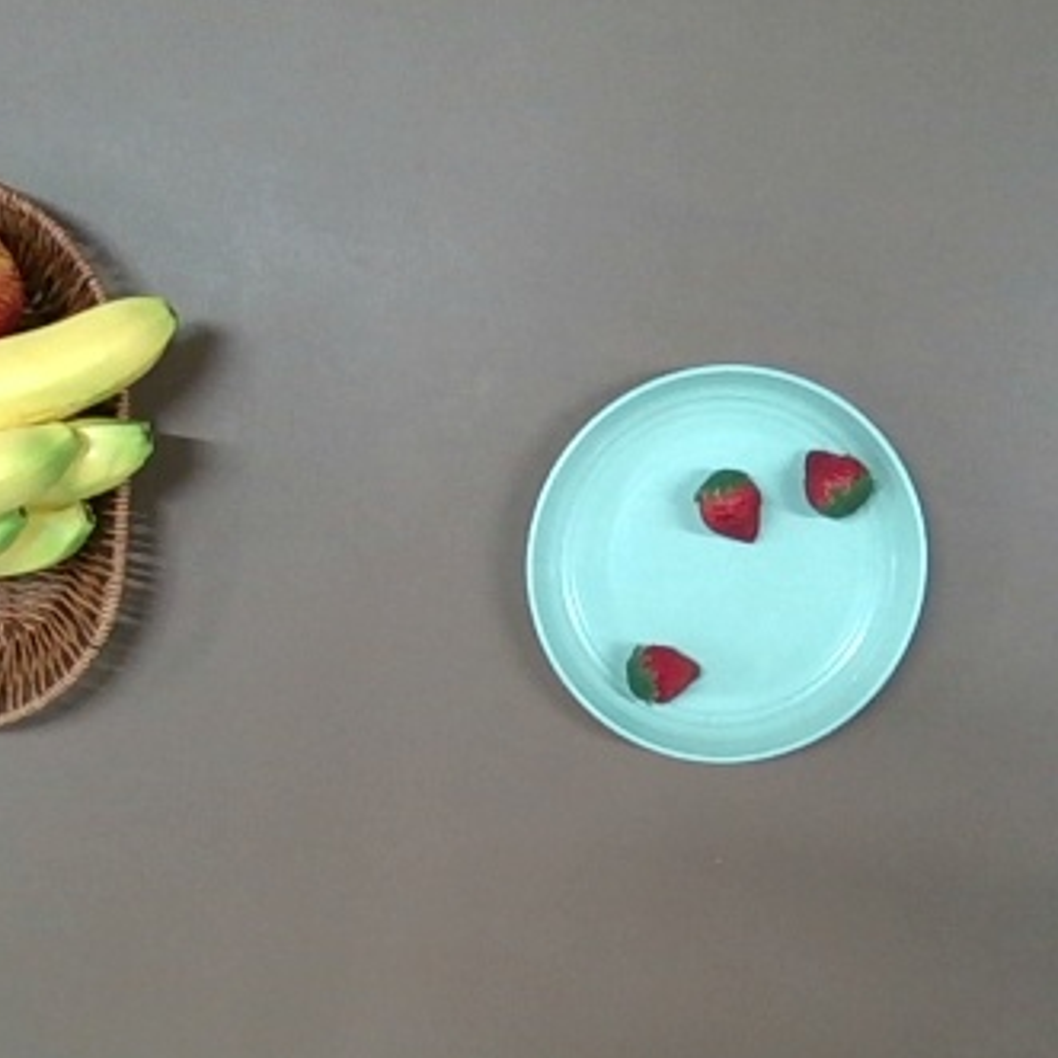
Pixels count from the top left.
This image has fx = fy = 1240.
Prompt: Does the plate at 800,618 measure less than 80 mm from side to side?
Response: no

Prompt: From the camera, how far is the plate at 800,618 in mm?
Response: 641 mm

